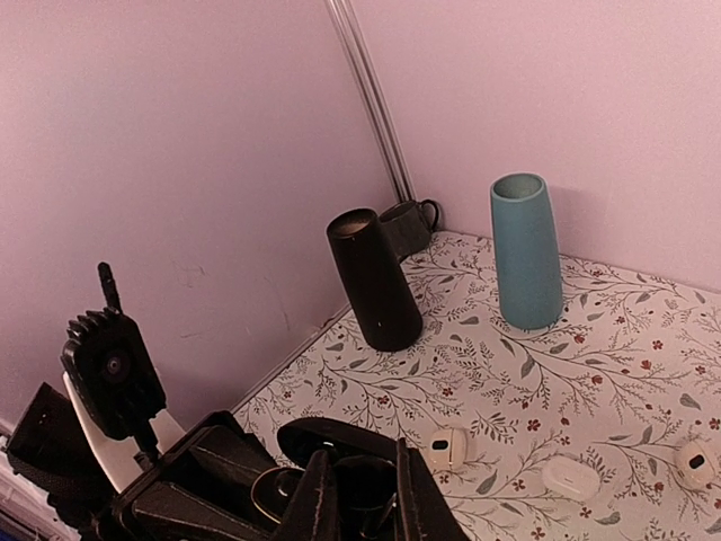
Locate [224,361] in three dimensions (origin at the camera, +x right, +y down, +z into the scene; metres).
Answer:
(-0.242, 0.163, 0.637)

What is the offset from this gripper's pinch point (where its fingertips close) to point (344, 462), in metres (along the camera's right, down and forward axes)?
(-0.006, -0.005, -0.008)

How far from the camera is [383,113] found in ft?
2.36

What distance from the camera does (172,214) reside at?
20.87 inches

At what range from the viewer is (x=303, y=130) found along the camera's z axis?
0.65 metres

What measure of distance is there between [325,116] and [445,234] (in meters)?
0.35

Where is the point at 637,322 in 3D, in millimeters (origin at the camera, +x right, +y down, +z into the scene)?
(395, 78, 452)

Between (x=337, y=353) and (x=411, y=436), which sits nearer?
(x=411, y=436)

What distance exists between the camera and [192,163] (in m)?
0.53

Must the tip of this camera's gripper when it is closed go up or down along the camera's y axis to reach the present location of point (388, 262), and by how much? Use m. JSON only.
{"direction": "up", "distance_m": 0.061}

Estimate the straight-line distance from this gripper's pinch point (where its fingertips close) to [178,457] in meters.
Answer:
0.11

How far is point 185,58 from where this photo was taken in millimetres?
476

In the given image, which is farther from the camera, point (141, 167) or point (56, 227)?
point (141, 167)

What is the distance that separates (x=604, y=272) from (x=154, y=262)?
717 millimetres

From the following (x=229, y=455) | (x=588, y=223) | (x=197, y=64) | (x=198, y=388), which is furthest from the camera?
(x=198, y=388)

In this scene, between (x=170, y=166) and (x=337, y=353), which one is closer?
(x=170, y=166)

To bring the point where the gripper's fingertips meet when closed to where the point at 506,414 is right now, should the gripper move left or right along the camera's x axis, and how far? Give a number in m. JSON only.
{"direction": "right", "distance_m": 0.178}

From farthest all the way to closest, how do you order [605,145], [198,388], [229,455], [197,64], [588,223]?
[198,388]
[588,223]
[197,64]
[605,145]
[229,455]

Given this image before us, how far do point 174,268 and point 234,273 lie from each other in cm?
10.7

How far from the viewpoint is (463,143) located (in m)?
0.65

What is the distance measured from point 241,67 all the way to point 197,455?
577 mm

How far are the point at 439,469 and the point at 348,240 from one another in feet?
0.99

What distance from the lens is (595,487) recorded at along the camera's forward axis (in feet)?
0.99

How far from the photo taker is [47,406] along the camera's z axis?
0.17 m

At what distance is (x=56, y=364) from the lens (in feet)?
1.42

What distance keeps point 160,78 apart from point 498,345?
631mm

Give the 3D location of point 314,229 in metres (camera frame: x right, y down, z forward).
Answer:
(-0.088, -0.073, 0.710)
